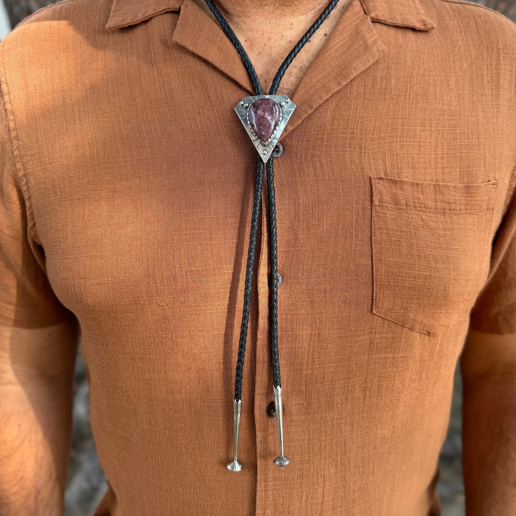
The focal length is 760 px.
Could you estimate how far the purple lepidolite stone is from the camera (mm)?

628 mm

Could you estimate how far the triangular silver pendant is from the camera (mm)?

627 mm

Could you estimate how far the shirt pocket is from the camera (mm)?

654 mm

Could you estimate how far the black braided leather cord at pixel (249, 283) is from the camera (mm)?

639 mm

